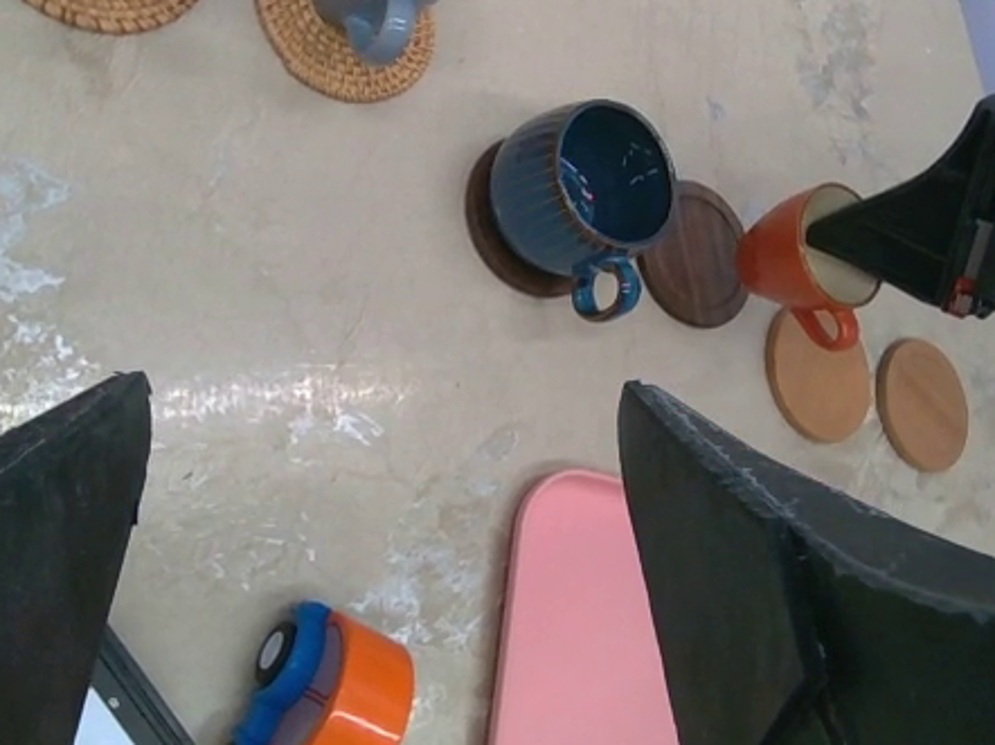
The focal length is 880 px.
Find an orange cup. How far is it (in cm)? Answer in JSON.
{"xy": [780, 268], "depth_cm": 46.2}
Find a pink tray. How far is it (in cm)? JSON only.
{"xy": [579, 707], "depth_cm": 41.8}
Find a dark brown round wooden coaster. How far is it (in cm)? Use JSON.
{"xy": [498, 257], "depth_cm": 45.0}
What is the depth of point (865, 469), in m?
0.560
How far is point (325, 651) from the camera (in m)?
0.335
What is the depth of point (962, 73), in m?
0.739
